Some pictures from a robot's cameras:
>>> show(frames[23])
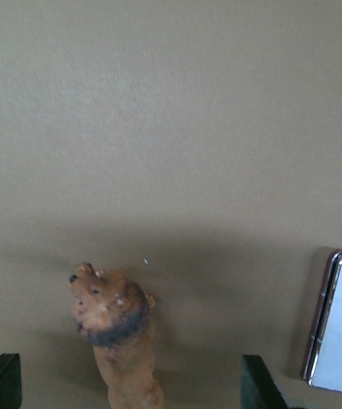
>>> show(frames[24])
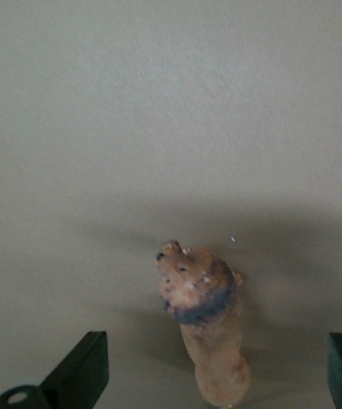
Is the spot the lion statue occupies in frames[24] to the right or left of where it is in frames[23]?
right
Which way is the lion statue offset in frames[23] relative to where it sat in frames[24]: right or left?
left
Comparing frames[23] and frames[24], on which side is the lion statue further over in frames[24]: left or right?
right
